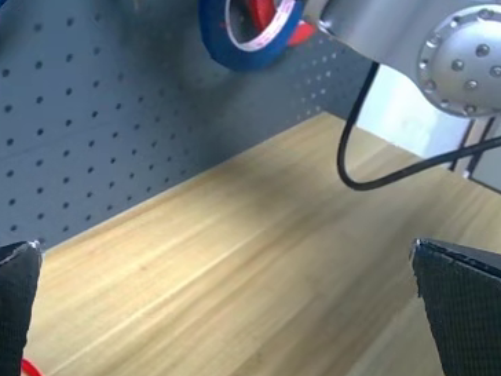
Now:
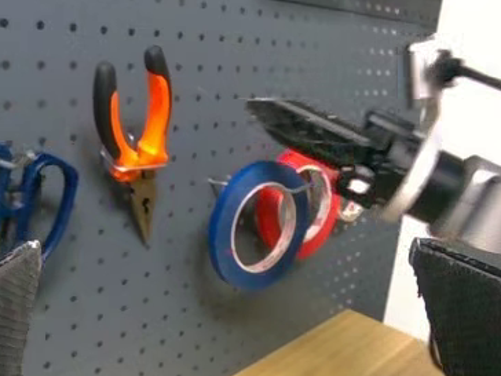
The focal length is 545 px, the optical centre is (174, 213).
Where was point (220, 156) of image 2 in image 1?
out of view
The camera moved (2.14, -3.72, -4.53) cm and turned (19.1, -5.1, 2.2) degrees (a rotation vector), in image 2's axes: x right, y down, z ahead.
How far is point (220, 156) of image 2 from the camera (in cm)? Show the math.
In image 1: out of view, so can't triangulate
Depth: about 49.4 cm
